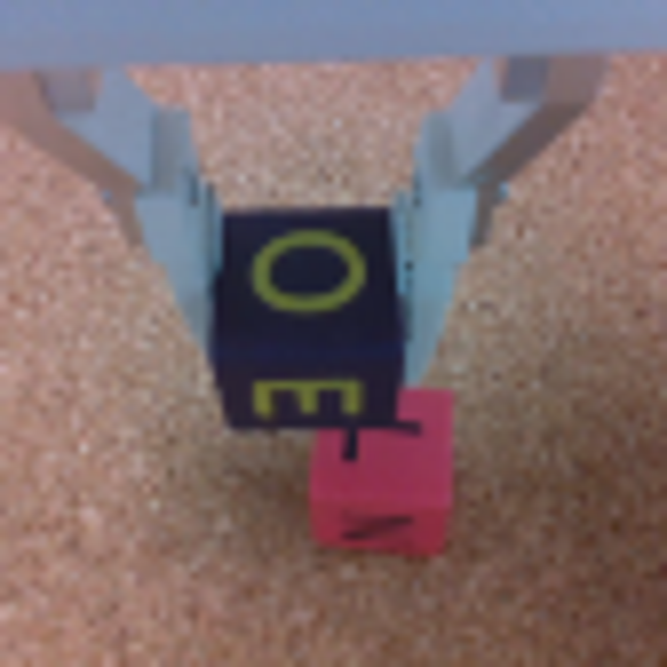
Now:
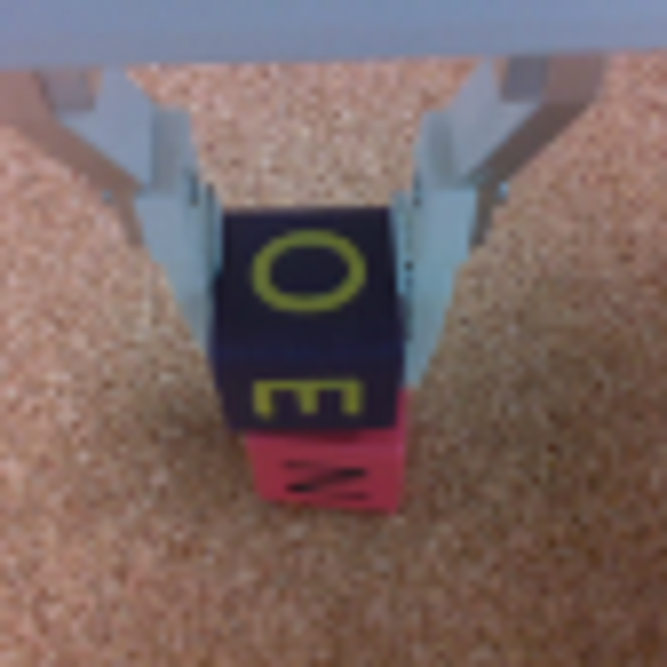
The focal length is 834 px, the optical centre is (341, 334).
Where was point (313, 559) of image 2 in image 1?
[365, 599]
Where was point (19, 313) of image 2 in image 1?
[88, 370]
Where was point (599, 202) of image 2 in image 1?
[616, 261]
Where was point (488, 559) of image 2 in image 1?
[523, 599]
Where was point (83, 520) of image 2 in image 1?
[156, 563]
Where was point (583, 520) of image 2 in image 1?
[608, 562]
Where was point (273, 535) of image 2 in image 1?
[328, 576]
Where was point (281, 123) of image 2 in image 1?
[320, 186]
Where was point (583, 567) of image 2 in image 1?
[610, 606]
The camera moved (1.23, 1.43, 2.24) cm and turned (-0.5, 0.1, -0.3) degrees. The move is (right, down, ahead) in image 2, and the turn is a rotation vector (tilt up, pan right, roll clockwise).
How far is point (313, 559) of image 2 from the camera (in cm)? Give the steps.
Same point in image 1: (365, 599)
Lens distortion: small
With the camera's turn undone = (365, 599) rotated by (0.5, -0.1, 0.3) degrees = (362, 591)
Disparity in x = 362 - 313 = 49 px
Pixels from centre = 362 - 341 = 21 px
Depth = (focal length × move right - pixels from centre × move ahead) / disparity = (834 × 1.23 - 21 × 2.24) / 49 = (1025.82 - 47.04) / 49 = 978.78 / 49 = 20.0 cm
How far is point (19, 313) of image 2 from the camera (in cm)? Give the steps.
Same point in image 1: (88, 370)
Lens distortion: small
With the camera's turn undone = (88, 370) rotated by (0.5, -0.1, 0.3) degrees = (86, 361)
Disparity in x = 86 - 19 = 67 px
Pixels from centre = 86 - 341 = -255 px
Depth = (focal length × move right - pixels from centre × move ahead) / disparity = (834 × 1.23 - (-255) × 2.24) / 67 = (1025.82 - (-571.2)) / 67 = 1597.02 / 67 = 23.8 cm
